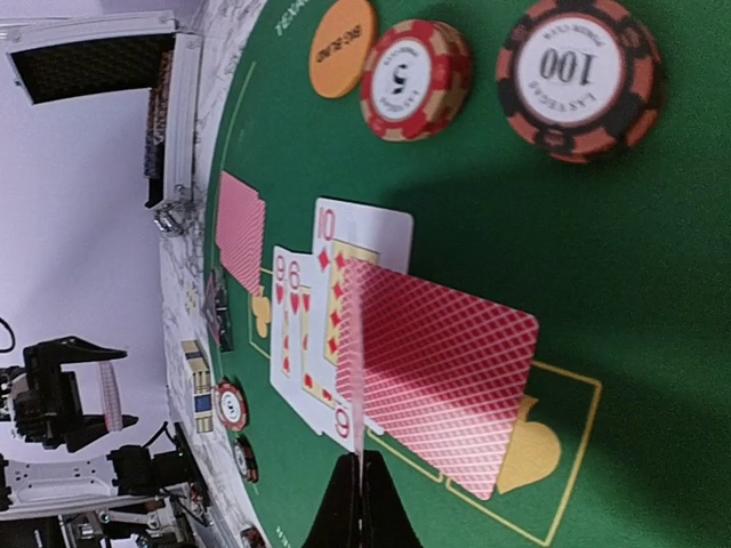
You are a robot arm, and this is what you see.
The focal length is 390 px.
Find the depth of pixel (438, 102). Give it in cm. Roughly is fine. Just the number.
10

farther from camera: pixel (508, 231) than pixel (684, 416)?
yes

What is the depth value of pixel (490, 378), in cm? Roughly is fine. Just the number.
11

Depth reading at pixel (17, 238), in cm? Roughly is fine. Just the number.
53

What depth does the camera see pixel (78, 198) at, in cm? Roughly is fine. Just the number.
59

